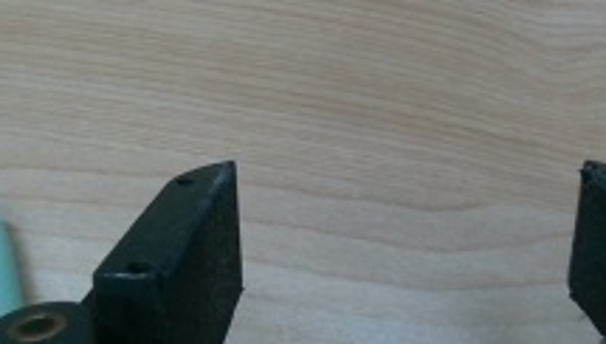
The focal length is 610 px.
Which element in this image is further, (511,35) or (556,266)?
(511,35)

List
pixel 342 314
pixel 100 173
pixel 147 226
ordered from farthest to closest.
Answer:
pixel 100 173, pixel 342 314, pixel 147 226

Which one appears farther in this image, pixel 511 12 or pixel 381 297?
pixel 511 12

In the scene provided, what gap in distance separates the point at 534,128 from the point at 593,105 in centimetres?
1.7

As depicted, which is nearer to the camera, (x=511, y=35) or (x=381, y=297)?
(x=381, y=297)

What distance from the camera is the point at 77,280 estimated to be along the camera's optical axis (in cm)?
13.7

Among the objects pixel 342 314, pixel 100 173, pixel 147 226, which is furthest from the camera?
pixel 100 173

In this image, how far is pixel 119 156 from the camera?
0.151 meters

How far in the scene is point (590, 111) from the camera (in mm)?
147

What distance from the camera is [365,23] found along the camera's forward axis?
16.4cm

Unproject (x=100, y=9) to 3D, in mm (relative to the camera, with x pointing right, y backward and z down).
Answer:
(-55, -172, -44)

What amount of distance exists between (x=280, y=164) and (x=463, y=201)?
0.044m

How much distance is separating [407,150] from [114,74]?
0.078 metres

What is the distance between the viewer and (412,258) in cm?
13.3

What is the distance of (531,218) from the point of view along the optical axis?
0.444ft

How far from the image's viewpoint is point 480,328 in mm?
125

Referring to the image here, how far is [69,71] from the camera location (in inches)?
6.42

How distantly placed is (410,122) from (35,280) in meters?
0.092

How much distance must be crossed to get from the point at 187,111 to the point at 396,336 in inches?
2.93

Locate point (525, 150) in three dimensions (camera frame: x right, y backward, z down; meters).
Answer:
(0.054, -0.143, -0.005)

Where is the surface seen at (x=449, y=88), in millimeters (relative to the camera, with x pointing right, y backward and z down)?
(37, -153, -21)

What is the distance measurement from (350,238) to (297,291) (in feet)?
0.055

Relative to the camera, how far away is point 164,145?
5.94 inches
